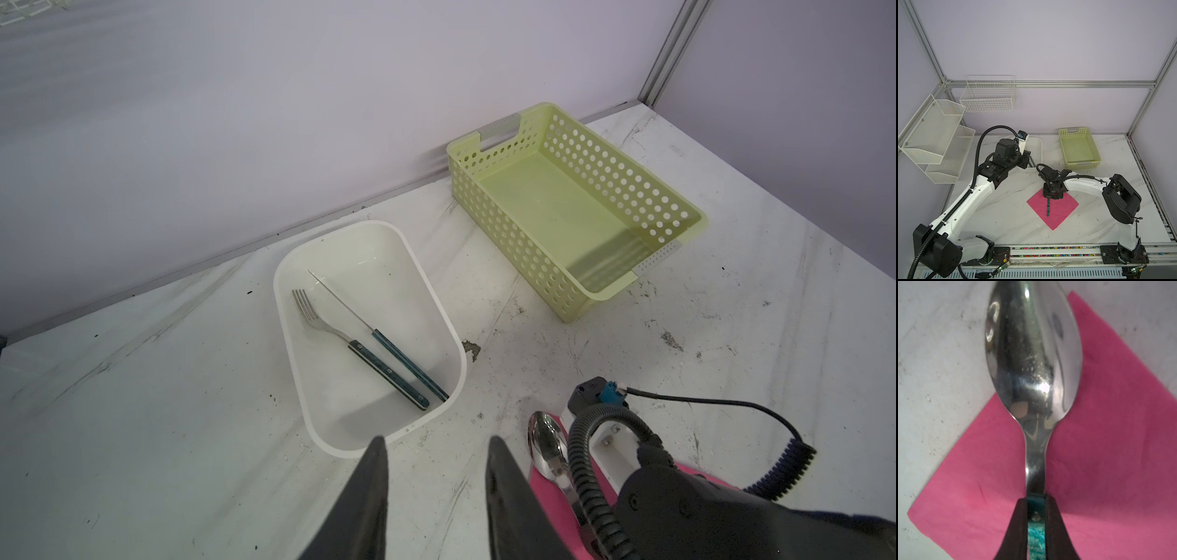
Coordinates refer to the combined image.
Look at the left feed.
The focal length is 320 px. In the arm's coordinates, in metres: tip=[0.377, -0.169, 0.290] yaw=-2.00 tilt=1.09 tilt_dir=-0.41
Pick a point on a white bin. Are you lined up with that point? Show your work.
White bin: pixel (426, 293)
Spot straight below the gripper: (446, 502)
Gap right in the image ≈ -0.018 m
Gap up in the image ≈ 0.189 m
Image right, in the arm's axes = (cos(yaw), sin(yaw)) = (cos(-2.00), sin(-2.00)) = (-0.416, -0.909)
Image up, in the arm's axes = (-sin(yaw), cos(yaw)) = (0.909, -0.416)
Move = gap right * image right + gap up * image up = -0.018 * (-0.416, -0.909) + 0.189 * (0.909, -0.416) = (0.179, -0.062) m
New position = tip + move = (0.377, -0.169) + (0.179, -0.062) = (0.556, -0.231) m
Distance to move = sqrt(0.179^2 + (-0.062)^2) = 0.189 m
Lined up (within 0.02 m)? 0.189 >= 0.02, so no
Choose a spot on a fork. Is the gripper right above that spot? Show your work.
Fork: pixel (310, 315)
Spot straight below the gripper: (446, 502)
Gap right in the image ≈ -0.169 m
Gap up in the image ≈ 0.187 m
Image right, in the arm's axes = (cos(yaw), sin(yaw)) = (cos(-2.00), sin(-2.00)) = (-0.416, -0.909)
Image up, in the arm's axes = (-sin(yaw), cos(yaw)) = (0.909, -0.416)
Move = gap right * image right + gap up * image up = -0.169 * (-0.416, -0.909) + 0.187 * (0.909, -0.416) = (0.240, 0.076) m
New position = tip + move = (0.377, -0.169) + (0.240, 0.076) = (0.617, -0.093) m
Distance to move = sqrt(0.240^2 + 0.076^2) = 0.252 m
Lined up (within 0.02 m)? 0.252 >= 0.02, so no
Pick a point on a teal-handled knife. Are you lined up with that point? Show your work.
Teal-handled knife: pixel (339, 303)
Spot straight below the gripper: (446, 502)
Gap right in the image ≈ -0.138 m
Gap up in the image ≈ 0.207 m
Image right, in the arm's axes = (cos(yaw), sin(yaw)) = (cos(-2.00), sin(-2.00)) = (-0.416, -0.909)
Image up, in the arm's axes = (-sin(yaw), cos(yaw)) = (0.909, -0.416)
Move = gap right * image right + gap up * image up = -0.138 * (-0.416, -0.909) + 0.207 * (0.909, -0.416) = (0.246, 0.039) m
New position = tip + move = (0.377, -0.169) + (0.246, 0.039) = (0.623, -0.130) m
Distance to move = sqrt(0.246^2 + 0.039^2) = 0.249 m
Lined up (within 0.02 m)? 0.249 >= 0.02, so no
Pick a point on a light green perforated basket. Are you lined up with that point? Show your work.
Light green perforated basket: pixel (510, 232)
Spot straight below the gripper: (446, 502)
Gap right in the image ≈ 0.091 m
Gap up in the image ≈ 0.275 m
Image right, in the arm's axes = (cos(yaw), sin(yaw)) = (cos(-2.00), sin(-2.00)) = (-0.416, -0.909)
Image up, in the arm's axes = (-sin(yaw), cos(yaw)) = (0.909, -0.416)
Move = gap right * image right + gap up * image up = 0.091 * (-0.416, -0.909) + 0.275 * (0.909, -0.416) = (0.212, -0.197) m
New position = tip + move = (0.377, -0.169) + (0.212, -0.197) = (0.589, -0.366) m
Distance to move = sqrt(0.212^2 + (-0.197)^2) = 0.289 m
Lined up (within 0.02 m)? 0.289 >= 0.02, so no
